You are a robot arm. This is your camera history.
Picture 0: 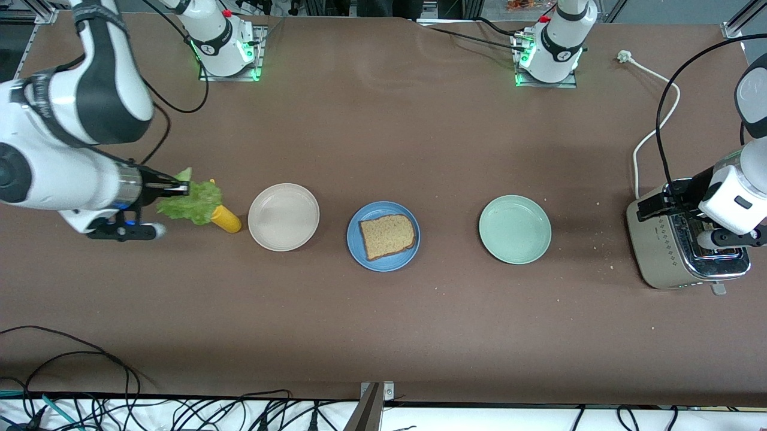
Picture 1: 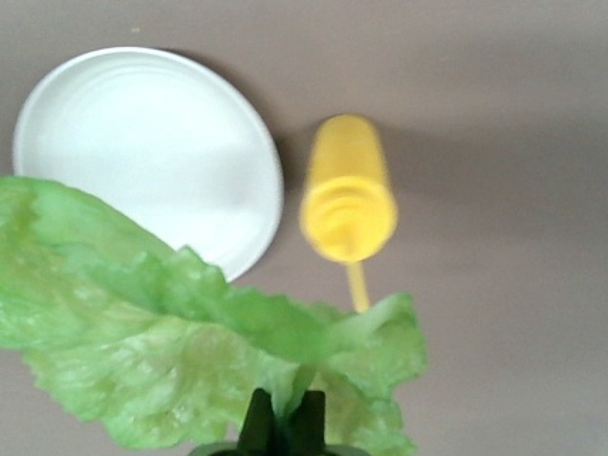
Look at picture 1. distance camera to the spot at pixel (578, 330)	47.3cm
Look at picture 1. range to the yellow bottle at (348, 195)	27.6cm
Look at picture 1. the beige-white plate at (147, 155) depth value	42.5cm
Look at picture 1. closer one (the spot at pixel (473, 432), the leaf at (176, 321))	the leaf at (176, 321)
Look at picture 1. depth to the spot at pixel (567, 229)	43.0cm
